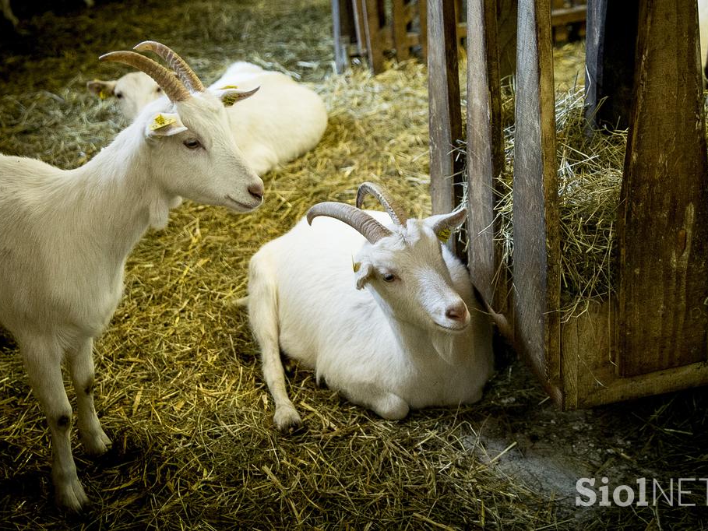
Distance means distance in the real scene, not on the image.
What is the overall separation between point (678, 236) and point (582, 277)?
419 millimetres

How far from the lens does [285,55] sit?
28.5 feet

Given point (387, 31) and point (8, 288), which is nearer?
point (8, 288)

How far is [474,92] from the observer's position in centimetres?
341

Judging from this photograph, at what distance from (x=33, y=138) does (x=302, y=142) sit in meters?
2.50

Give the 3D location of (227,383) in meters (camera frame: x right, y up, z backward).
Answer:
(-0.74, -0.69, -4.27)

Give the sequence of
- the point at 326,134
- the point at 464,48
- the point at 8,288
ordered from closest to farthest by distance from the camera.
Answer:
the point at 8,288 < the point at 326,134 < the point at 464,48

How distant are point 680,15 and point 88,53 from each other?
785cm

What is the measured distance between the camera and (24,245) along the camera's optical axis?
3299 millimetres

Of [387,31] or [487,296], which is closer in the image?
[487,296]

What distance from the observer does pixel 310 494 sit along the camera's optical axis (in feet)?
11.5

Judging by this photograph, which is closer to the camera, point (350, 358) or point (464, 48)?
point (350, 358)

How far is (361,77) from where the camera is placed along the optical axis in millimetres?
7758

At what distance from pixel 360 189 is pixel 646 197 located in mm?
1450

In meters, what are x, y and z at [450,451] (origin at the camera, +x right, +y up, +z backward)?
(0.49, -0.93, -3.68)

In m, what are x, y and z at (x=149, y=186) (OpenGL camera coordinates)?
(-0.95, 0.37, -3.40)

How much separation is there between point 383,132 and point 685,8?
4.10 metres

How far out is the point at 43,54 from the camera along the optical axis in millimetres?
8892

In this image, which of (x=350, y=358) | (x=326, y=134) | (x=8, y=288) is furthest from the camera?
(x=326, y=134)

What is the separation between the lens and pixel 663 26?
8.52ft

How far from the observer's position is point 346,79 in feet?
25.6

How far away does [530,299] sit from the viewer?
3.28m

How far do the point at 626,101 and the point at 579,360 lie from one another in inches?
55.5
